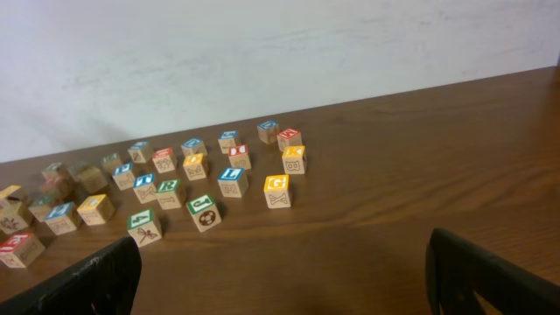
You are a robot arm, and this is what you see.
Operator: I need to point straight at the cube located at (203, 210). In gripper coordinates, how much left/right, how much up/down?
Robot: left 9.0 centimetres; down 13.0 centimetres
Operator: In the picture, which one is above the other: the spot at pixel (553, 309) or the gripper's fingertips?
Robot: the gripper's fingertips
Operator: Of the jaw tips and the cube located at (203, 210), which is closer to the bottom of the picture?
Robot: the jaw tips
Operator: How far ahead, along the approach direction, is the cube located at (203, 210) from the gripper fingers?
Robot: approx. 21.1 centimetres
